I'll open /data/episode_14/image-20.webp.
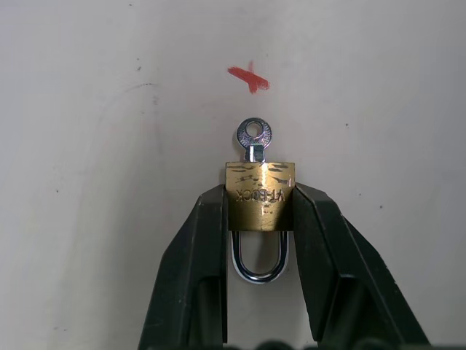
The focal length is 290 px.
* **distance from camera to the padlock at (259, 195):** 4 in
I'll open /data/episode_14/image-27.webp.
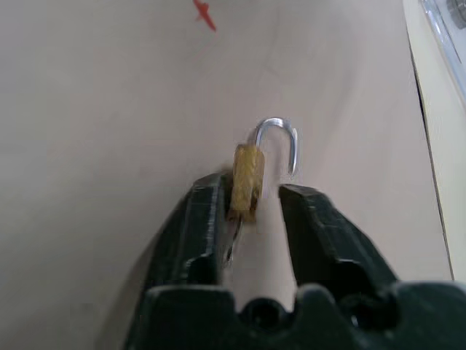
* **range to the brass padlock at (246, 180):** 4 in
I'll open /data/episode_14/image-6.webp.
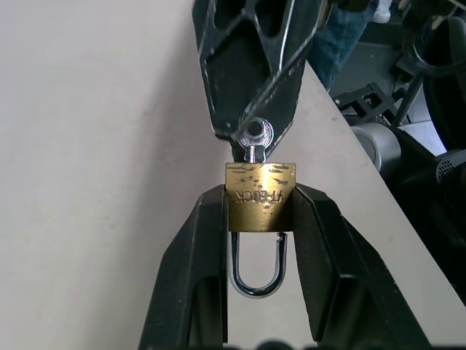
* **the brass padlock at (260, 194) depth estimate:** 4 in
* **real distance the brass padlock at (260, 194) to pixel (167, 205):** 4 in
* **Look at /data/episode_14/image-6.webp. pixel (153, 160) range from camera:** 8 in
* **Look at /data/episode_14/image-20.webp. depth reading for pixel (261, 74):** 4 in
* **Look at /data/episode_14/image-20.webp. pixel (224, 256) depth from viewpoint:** 3 in
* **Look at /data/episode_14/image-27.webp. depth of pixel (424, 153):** 9 in
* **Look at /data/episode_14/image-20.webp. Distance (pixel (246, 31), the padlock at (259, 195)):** 3 in
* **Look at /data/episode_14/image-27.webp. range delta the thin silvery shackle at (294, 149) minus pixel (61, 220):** 2 in
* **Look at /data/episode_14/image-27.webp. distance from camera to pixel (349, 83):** 7 in
